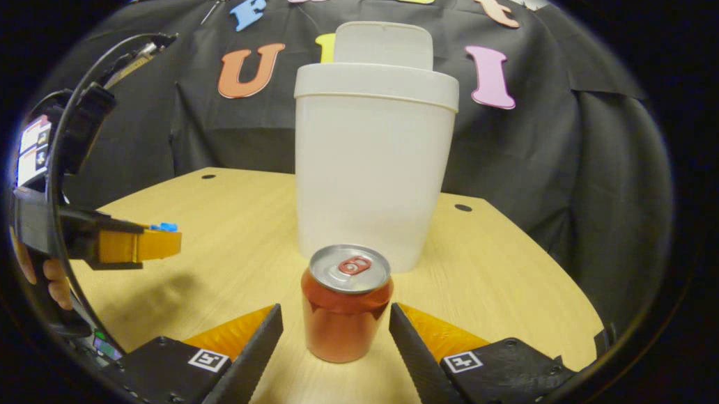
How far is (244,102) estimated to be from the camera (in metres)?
0.723

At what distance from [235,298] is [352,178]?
21.1 centimetres

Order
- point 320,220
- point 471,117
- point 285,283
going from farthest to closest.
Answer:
point 471,117 → point 320,220 → point 285,283

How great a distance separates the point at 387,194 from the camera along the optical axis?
262 mm

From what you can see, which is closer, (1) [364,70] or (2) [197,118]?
(1) [364,70]

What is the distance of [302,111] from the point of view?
23.9 centimetres

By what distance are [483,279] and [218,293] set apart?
0.372 meters

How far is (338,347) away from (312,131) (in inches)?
9.80

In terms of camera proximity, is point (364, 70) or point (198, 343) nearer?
point (198, 343)

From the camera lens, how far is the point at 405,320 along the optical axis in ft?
0.386

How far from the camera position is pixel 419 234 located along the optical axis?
0.930 ft

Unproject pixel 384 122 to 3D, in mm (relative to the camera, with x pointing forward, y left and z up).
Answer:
(229, -28, 98)

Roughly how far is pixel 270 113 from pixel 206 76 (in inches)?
18.70

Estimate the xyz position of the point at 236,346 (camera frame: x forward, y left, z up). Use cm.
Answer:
(7.5, 6.0, -8.2)

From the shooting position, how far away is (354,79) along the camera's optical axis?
21.2cm

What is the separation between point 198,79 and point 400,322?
3.989ft

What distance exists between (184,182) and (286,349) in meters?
0.733

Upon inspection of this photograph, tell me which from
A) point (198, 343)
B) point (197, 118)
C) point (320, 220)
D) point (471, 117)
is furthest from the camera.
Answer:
point (197, 118)

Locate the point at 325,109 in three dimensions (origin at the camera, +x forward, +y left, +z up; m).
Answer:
(0.231, 0.036, 0.119)

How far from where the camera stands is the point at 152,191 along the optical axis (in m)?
0.486

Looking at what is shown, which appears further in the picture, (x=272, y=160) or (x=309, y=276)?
(x=272, y=160)

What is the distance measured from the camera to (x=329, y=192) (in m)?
0.270

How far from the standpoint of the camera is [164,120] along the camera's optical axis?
2.216 feet
